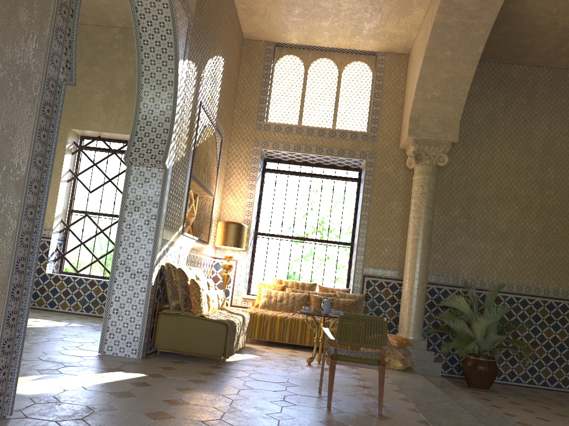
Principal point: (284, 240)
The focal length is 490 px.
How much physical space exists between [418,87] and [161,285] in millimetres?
7436

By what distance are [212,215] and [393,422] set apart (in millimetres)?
7419

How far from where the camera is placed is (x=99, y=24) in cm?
1367

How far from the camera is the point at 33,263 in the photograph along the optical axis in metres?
4.49

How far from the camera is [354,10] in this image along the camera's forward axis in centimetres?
1147

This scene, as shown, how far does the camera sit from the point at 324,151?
1308cm

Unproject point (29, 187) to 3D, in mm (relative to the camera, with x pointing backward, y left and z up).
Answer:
(-4318, 2241, 463)

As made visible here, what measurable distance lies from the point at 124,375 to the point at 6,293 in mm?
2779

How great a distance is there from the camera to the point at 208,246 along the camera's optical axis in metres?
12.0

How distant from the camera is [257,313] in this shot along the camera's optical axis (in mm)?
11497

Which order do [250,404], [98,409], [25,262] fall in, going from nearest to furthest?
1. [25,262]
2. [98,409]
3. [250,404]

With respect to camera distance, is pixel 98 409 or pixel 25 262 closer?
pixel 25 262

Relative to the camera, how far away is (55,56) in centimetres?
450

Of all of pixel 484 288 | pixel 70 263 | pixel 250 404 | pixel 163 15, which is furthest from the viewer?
pixel 70 263

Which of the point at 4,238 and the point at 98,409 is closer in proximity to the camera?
the point at 4,238

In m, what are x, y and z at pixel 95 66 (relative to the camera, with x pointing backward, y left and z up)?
(-13.62, 5.24, 4.83)

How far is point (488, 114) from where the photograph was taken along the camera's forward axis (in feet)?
42.5

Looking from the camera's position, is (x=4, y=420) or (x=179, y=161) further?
(x=179, y=161)

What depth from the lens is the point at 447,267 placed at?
12.7m

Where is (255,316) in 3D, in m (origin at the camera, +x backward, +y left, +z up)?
(-11.45, 0.67, -1.77)

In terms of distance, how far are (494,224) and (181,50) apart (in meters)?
8.87

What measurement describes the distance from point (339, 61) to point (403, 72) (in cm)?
178

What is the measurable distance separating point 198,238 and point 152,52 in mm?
4120
